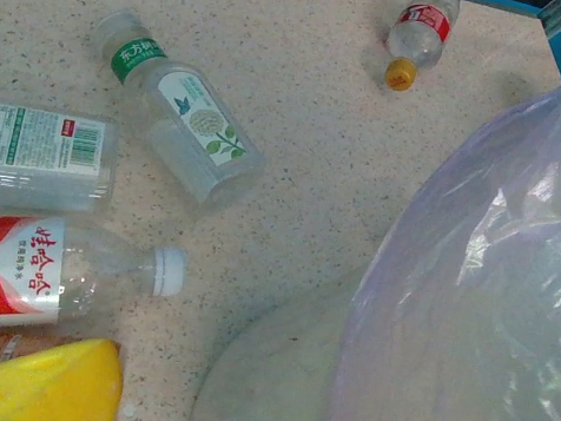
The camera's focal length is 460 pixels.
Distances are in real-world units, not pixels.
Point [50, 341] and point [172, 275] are 3.0in apart.
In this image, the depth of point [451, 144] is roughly 20.1in.
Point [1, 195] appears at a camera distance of 10.7in.
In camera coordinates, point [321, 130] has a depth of 17.3in.
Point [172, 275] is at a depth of 11.8in.
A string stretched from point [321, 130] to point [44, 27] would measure 9.6in.
